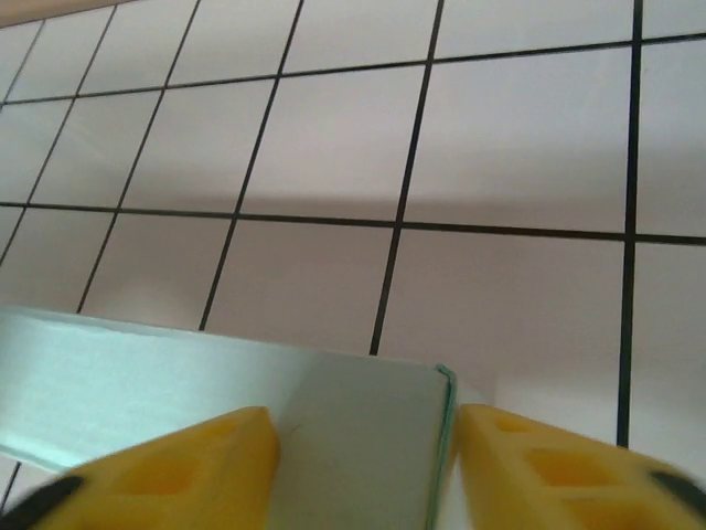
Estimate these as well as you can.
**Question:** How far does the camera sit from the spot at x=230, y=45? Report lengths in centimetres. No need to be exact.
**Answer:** 31

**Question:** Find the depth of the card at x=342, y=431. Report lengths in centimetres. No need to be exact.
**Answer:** 10

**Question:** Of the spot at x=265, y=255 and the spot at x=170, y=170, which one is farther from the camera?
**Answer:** spot at x=170, y=170

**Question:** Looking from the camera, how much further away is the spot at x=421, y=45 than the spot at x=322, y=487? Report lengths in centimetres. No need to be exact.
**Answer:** 15

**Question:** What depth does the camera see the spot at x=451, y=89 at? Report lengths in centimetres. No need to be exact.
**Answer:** 23

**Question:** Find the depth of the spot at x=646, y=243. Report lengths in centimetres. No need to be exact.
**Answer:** 17

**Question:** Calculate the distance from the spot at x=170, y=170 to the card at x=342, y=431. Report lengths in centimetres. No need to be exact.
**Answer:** 25

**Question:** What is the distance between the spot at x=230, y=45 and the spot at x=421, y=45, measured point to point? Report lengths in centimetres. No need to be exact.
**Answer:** 15

